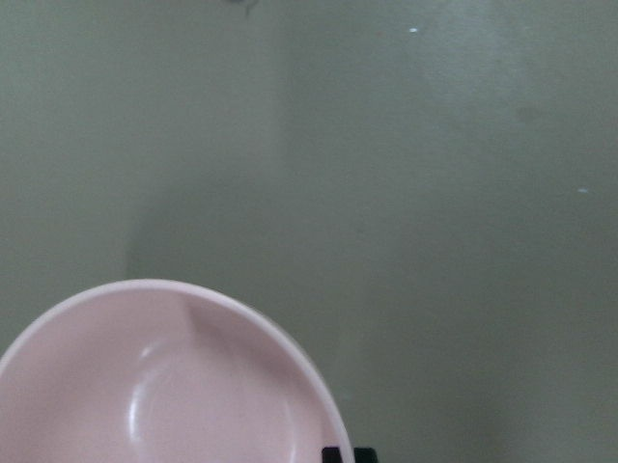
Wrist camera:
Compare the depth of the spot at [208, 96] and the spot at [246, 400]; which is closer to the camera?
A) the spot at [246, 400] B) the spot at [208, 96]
A

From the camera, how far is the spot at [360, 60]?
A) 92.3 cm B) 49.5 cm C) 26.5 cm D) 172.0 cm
C

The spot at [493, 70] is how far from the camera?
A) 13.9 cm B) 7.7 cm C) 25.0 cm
C

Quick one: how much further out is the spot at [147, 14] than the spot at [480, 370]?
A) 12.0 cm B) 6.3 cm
B

